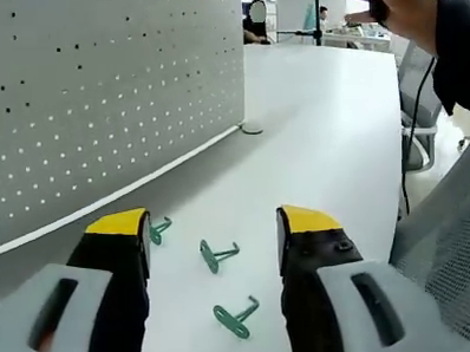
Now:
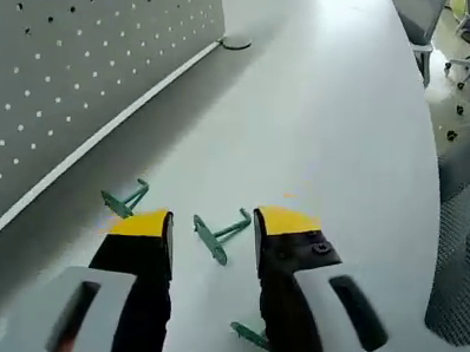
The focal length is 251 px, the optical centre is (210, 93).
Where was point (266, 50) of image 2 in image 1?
[277, 134]
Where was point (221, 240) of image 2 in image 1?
[218, 259]
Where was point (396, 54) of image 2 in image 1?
[388, 137]
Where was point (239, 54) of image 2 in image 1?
[252, 138]
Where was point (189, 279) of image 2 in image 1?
[191, 281]
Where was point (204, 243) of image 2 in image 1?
[205, 260]
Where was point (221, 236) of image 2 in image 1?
[219, 256]
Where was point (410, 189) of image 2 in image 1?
[370, 241]
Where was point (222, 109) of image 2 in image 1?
[233, 176]
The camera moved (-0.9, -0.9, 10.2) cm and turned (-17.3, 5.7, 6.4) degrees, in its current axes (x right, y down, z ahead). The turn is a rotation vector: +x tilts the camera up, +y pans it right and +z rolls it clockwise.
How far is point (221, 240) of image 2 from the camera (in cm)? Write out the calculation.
Match in image 1: (218, 259)
Lens distortion: too large to triangulate
Depth by eye ≈ 16.8 cm
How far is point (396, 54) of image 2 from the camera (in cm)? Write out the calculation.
Match in image 1: (388, 137)
Lens distortion: too large to triangulate
Depth by eye ≈ 35.5 cm
